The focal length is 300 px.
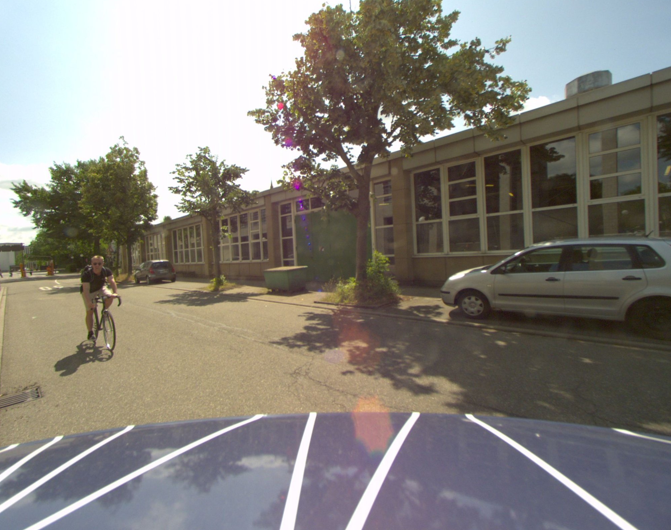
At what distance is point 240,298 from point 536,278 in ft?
31.0

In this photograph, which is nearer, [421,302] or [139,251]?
[421,302]

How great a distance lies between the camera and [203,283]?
1865 centimetres

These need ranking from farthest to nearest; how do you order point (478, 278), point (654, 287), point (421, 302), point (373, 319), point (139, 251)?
point (139, 251)
point (421, 302)
point (373, 319)
point (478, 278)
point (654, 287)

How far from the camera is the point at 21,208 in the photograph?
4008 centimetres

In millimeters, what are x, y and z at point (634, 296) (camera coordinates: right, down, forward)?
(4224, 450, 4683)

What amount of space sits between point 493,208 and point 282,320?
19528mm

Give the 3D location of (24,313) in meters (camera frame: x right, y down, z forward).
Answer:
(-11.18, 1.75, 10.10)

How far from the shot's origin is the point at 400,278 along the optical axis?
37.0 ft

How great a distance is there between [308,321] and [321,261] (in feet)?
24.3

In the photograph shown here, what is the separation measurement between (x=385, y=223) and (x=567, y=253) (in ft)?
74.1

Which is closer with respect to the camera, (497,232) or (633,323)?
(633,323)

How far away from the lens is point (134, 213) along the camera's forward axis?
23.9 m

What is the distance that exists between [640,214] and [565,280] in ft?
14.7

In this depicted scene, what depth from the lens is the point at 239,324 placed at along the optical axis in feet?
23.5

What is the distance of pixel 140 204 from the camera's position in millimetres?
23268

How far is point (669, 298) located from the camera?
176 inches

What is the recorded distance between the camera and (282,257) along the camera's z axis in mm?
16397

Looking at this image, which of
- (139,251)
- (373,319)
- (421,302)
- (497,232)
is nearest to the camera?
(373,319)

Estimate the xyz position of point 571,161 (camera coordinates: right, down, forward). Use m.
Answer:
(6.72, -3.00, 9.27)

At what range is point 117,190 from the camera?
22027 mm

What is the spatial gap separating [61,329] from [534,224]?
13.1 metres

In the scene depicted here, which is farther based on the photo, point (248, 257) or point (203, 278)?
point (203, 278)
